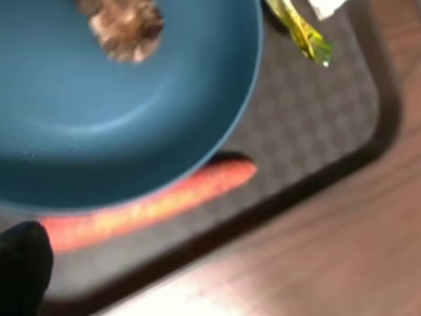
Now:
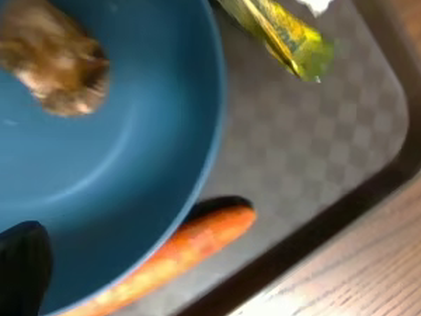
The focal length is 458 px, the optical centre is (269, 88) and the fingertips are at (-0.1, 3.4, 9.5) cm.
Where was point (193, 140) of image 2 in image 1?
[227, 95]
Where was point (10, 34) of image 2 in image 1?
out of view
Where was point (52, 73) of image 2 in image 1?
[116, 22]
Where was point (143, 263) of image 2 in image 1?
[172, 188]
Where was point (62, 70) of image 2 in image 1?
[124, 21]
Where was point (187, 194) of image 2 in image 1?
[217, 139]
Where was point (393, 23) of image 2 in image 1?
[378, 36]
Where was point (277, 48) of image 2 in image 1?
[298, 34]
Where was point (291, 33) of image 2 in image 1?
[303, 27]
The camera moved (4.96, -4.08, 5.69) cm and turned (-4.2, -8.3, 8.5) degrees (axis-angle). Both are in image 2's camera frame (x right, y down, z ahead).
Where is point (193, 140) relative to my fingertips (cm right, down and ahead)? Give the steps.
Match in image 1: (227, 95)
Lens distortion: small
With the camera's turn undone = (227, 95) rotated by (4.2, 8.3, -8.5) degrees = (292, 63)
Disparity in x = 292 − 193 = 99 px
Pixels from centre = 292 − 269 = 23 px
Depth = (focal length × move right − pixels from centre × move ahead) / disparity = (458 × 4.96 − 23 × 5.69) / 99 = (2271.68 − 130.87) / 99 = 2140.81 / 99 = 21.6 cm
Right of the camera = (x − centre x) × depth / focal length = (193 − 269) × 21.6 / 458 = -3.6 cm
Down from the camera = (y − centre y) × depth / focal length = (140 − 88) × 21.6 / 458 = 2.5 cm
Offset = (right, down, depth) − fingertips = (-3.6, 2.5, 21.6) − (-0.1, 3.4, 9.5) = (-3.5, -0.9, 12.1) cm
Between the fingers? no
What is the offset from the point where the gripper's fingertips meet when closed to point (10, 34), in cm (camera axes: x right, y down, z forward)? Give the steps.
Match in image 1: out of view, so can't triangulate
Depth ≈ 21.1 cm
Right of the camera ≈ -12.1 cm
Down from the camera ≈ -2.5 cm
Offset = (right, down, depth) − fingertips = (-12.1, -2.5, 21.1) − (-0.1, 3.4, 9.5) = (-12.0, -5.9, 11.6) cm
Between the fingers? no
